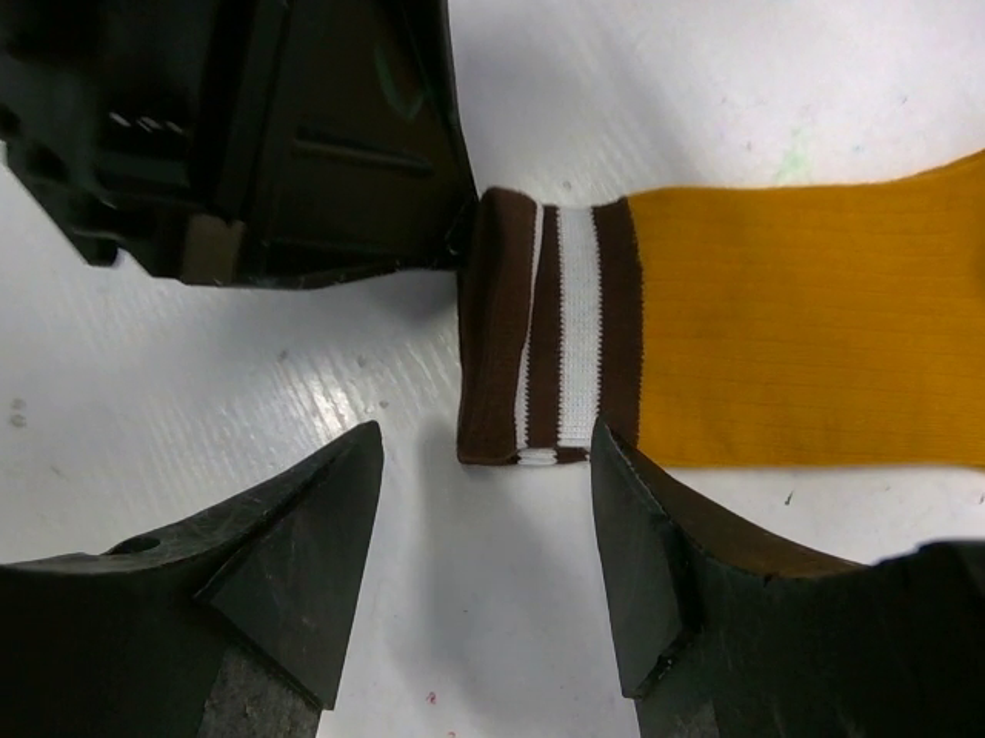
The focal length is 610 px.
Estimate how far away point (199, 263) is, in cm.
7.6
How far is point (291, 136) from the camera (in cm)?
8.8
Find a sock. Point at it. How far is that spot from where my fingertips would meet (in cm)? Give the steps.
Where the fingertips would meet: at (483, 441), depth ≈ 14.9 cm
Sock: at (788, 326), depth ≈ 17.4 cm
Ahead = object depth − fingertip depth = 17.4 − 14.9 = 2.5 cm
Right of the fingertips ≈ 8.7 cm
Down from the fingertips ≈ -3.0 cm
Straight-line distance = √(ahead² + right² + down²) = √(2.5² + 8.7² + (-3.0)²) = 9.5 cm
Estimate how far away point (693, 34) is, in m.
0.183
